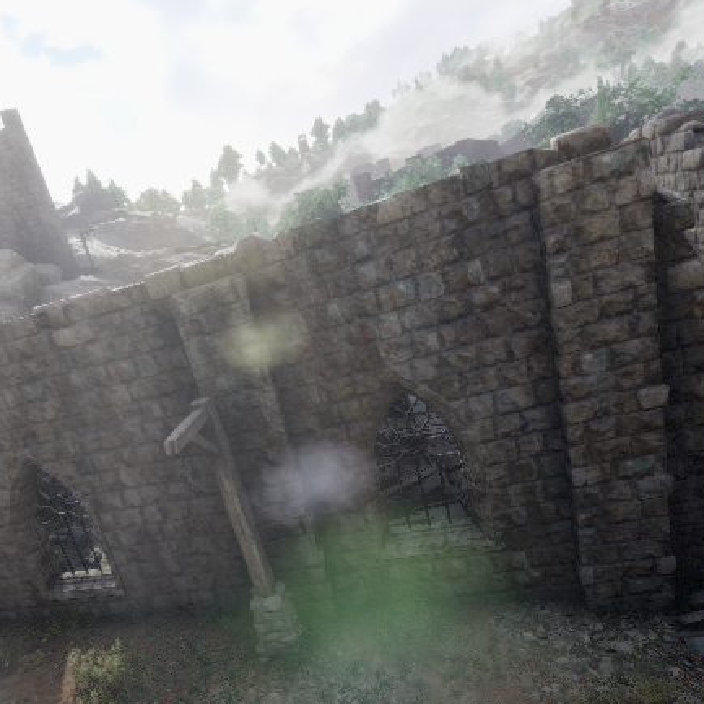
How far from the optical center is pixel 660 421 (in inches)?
320

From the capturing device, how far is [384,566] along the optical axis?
947 cm

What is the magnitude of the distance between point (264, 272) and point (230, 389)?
2.00 m

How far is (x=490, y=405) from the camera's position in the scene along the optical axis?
8549mm

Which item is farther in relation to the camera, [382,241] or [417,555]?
[417,555]

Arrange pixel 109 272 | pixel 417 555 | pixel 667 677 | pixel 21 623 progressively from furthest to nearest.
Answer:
pixel 109 272 → pixel 21 623 → pixel 417 555 → pixel 667 677

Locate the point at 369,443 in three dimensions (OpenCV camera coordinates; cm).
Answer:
(27, 160, 902)

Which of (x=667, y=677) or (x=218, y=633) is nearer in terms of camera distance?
(x=667, y=677)

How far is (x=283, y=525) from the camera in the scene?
9086 millimetres

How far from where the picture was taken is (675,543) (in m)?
8.88

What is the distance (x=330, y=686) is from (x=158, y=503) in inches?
178

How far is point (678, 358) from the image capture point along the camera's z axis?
821cm

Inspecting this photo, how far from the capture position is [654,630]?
844cm

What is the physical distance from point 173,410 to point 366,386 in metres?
3.55

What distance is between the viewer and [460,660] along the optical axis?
815cm

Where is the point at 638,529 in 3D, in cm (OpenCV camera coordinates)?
(439, 280, 853)

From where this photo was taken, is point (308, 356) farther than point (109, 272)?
No

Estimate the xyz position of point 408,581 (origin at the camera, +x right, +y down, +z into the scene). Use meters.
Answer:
(1.02, 4.26, 9.48)

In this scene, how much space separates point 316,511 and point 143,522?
3.51 m

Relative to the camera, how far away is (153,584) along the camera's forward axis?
9.95 m

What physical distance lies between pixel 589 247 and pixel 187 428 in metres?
5.96

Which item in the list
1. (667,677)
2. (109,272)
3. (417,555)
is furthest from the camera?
(109,272)

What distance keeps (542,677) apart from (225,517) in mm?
5771
